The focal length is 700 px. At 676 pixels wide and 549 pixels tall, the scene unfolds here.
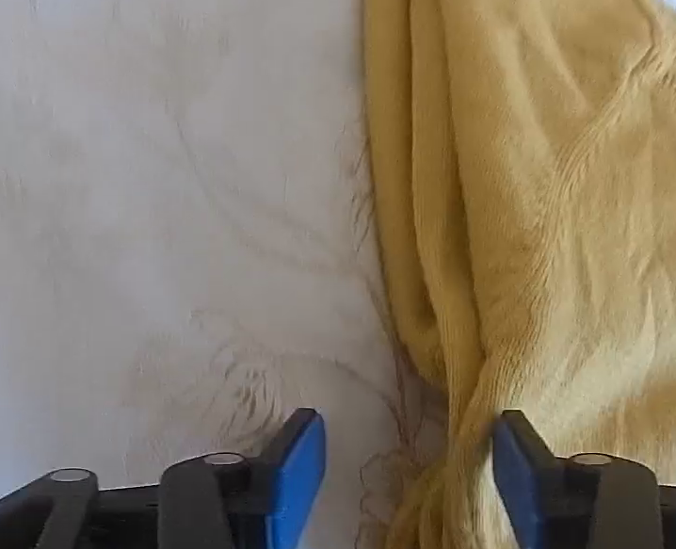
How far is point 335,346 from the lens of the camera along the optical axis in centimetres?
17.2

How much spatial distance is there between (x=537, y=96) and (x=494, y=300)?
6.9 cm

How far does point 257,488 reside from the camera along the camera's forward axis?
3.95 inches

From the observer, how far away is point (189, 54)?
0.600ft

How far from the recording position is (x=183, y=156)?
173 mm

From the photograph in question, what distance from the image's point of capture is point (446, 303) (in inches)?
6.59

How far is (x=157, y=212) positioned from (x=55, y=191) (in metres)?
0.026

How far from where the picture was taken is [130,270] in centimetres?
15.9

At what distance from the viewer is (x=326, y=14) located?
7.99 inches

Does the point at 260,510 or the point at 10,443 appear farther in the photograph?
the point at 10,443

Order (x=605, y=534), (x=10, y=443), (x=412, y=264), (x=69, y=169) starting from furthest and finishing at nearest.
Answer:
(x=412, y=264) → (x=69, y=169) → (x=10, y=443) → (x=605, y=534)

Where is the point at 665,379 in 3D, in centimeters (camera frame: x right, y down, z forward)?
(9.6, 3.1, 18.8)

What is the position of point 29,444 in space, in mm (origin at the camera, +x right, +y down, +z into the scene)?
(-69, 37, 142)

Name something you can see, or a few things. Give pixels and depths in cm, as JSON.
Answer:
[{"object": "mustard-yellow knit", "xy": [616, 241], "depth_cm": 19.0}]

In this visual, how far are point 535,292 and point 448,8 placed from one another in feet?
0.289

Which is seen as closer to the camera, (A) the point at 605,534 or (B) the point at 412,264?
(A) the point at 605,534

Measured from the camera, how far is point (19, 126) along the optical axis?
16.0 cm

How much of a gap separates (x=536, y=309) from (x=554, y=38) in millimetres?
97
